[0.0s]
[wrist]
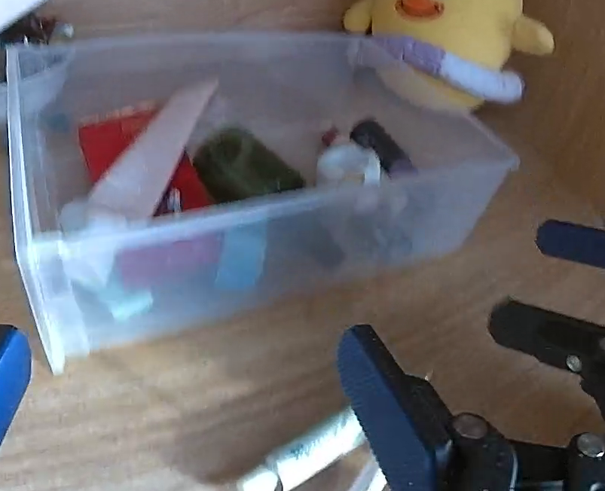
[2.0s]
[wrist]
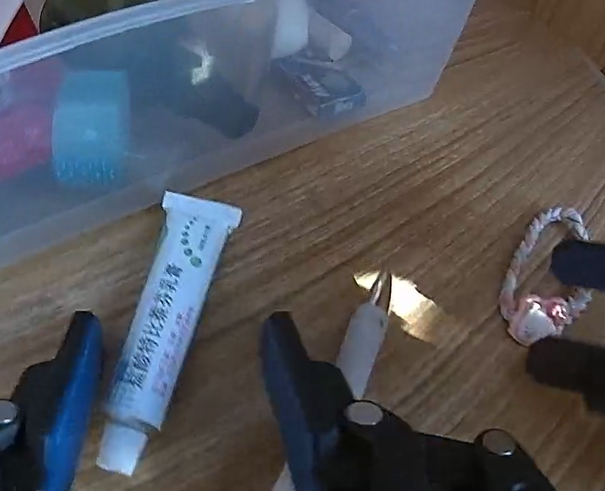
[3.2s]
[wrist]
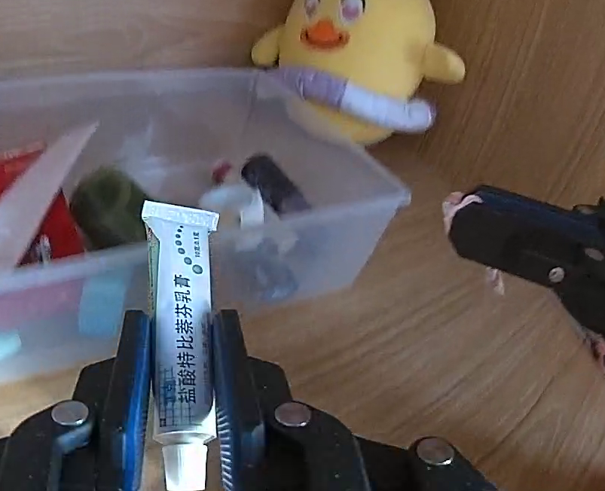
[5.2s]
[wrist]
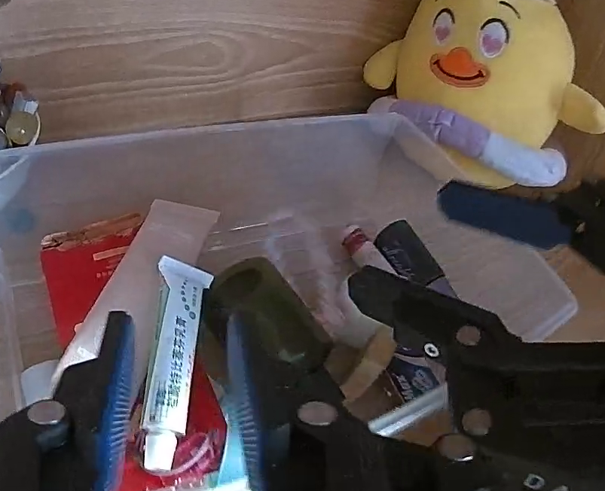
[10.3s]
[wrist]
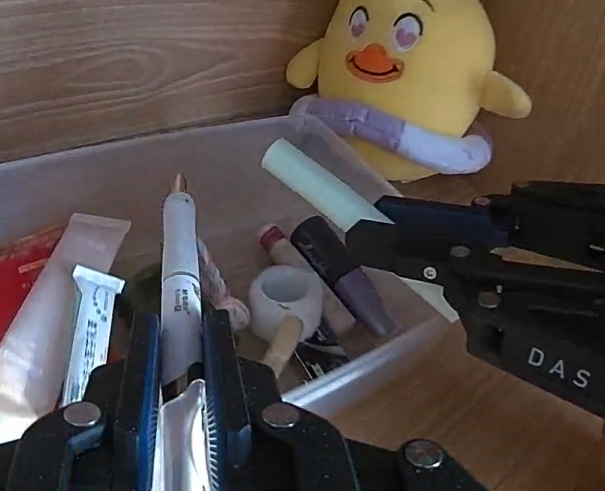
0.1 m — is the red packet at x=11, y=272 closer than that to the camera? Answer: No
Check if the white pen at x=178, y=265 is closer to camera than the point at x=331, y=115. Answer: Yes
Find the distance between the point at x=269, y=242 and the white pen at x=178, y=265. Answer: Approximately 0.157 m
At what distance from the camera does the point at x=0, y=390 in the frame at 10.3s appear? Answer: Approximately 0.149 m
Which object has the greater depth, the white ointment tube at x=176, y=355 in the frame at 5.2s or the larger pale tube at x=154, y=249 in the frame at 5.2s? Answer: The larger pale tube
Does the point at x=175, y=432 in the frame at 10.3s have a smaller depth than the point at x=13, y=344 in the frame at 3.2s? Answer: Yes
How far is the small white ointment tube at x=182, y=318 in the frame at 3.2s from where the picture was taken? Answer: Approximately 0.119 m
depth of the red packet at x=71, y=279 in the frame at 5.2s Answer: Approximately 0.184 m
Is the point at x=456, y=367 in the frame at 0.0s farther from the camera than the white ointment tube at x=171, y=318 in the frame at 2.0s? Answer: Yes
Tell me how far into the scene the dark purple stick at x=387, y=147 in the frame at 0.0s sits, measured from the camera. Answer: Approximately 0.314 m
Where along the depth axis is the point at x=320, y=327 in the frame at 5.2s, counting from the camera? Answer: Approximately 0.196 m
